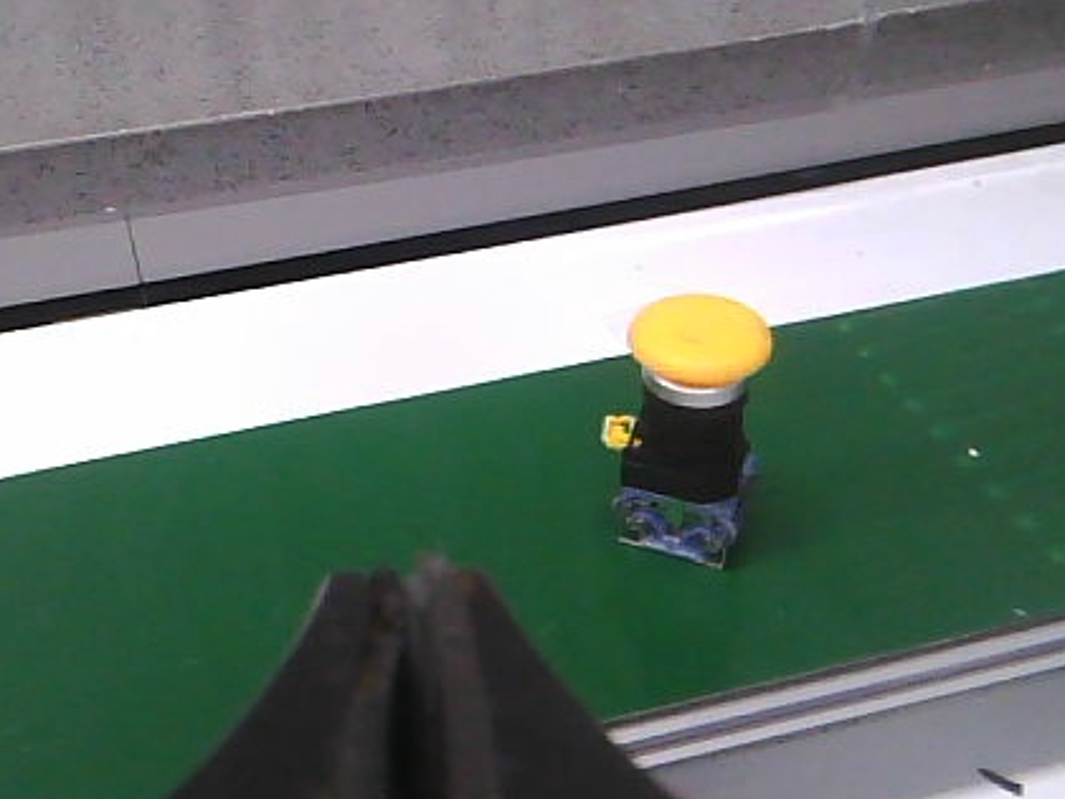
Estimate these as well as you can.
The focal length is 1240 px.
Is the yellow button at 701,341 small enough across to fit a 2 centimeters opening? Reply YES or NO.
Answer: NO
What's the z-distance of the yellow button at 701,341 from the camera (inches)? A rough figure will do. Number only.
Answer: 13
